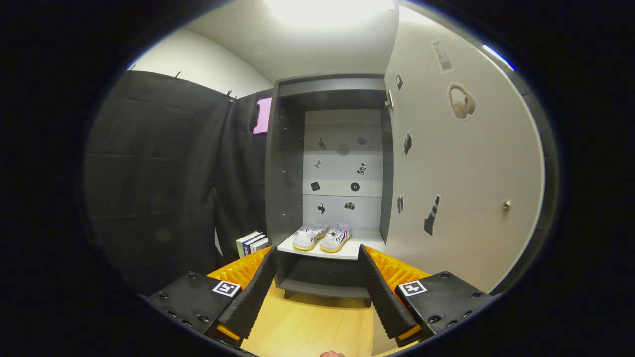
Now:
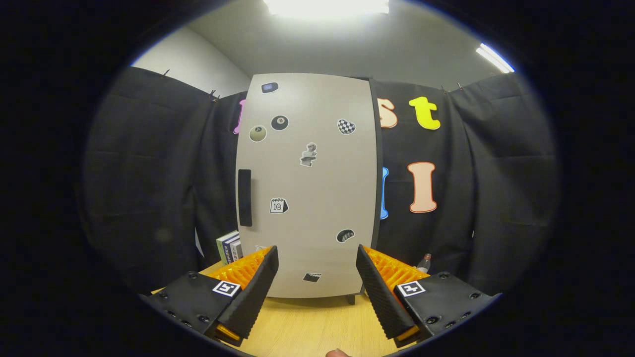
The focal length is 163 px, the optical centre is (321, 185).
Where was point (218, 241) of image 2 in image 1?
[238, 242]
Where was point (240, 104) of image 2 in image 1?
[258, 104]
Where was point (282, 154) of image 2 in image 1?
moved
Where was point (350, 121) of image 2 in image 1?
moved
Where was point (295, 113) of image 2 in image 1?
moved
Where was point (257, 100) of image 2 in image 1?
moved
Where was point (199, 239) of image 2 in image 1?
[219, 240]
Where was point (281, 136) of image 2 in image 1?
moved
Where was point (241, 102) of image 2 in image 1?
[259, 102]
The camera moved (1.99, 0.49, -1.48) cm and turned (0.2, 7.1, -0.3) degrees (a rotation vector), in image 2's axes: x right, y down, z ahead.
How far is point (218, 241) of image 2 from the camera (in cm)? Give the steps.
Match in image 1: (238, 242)
Lens distortion: too large to triangulate
Estimated depth ≈ 54.3 cm
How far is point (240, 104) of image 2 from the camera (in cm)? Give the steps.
Match in image 1: (258, 104)
Lens distortion: too large to triangulate
Estimated depth ≈ 88.0 cm
